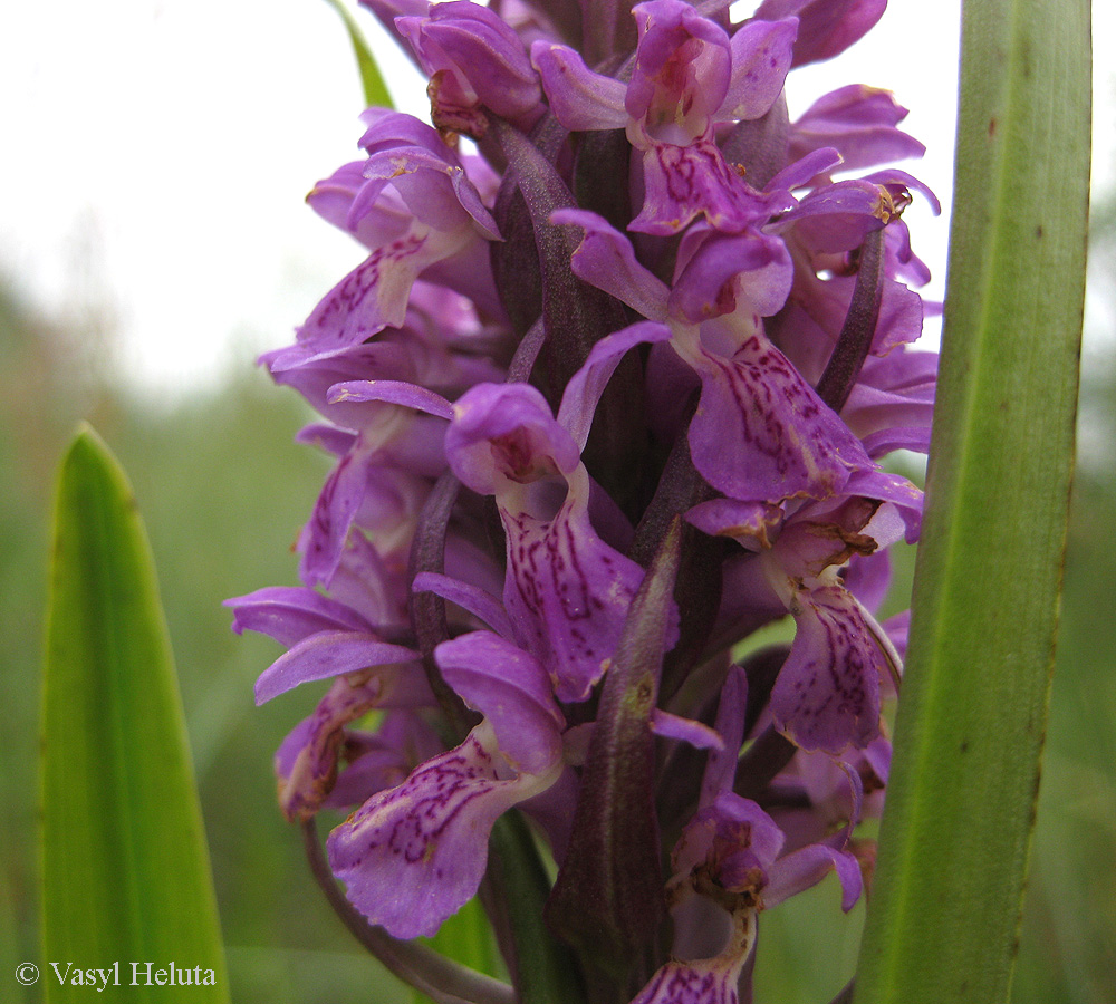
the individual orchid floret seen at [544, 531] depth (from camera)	67mm
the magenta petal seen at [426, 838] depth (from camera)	65mm
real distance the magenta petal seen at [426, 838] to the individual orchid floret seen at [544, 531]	16mm
